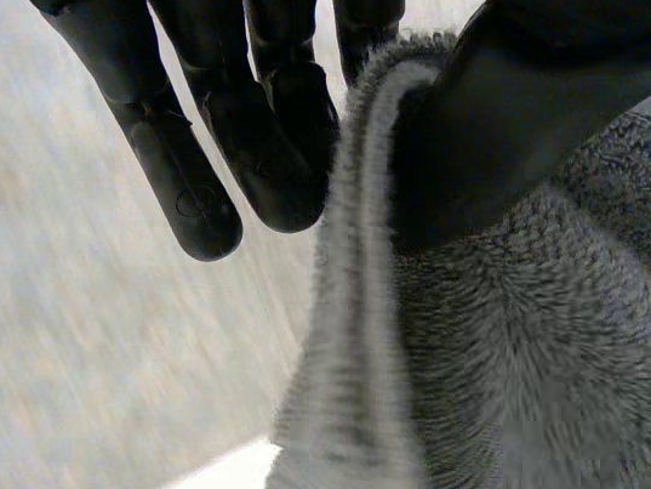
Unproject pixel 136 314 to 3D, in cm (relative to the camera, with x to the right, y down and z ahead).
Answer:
(-23.1, 8.6, 59.1)

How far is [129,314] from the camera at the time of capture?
588mm

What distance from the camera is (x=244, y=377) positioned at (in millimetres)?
635

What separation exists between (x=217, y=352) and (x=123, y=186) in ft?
0.788

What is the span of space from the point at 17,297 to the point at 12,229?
7.6cm

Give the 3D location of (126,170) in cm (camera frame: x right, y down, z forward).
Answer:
(-24.6, -9.2, 60.2)

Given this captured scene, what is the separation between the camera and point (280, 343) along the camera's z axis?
0.659 metres

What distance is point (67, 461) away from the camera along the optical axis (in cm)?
54.7

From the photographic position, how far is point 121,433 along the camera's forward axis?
0.572 meters

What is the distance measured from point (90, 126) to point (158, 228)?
145mm

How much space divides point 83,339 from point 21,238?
13.3 cm

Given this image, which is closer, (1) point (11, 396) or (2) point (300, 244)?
(1) point (11, 396)

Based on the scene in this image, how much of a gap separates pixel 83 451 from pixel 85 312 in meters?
0.160

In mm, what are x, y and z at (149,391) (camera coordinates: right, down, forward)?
(-214, 180, 588)

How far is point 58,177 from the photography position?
572 mm

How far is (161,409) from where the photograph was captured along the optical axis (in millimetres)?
591

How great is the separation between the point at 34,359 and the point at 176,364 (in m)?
0.153

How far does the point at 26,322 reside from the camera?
1.789 ft

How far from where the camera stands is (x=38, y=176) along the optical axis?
0.563m
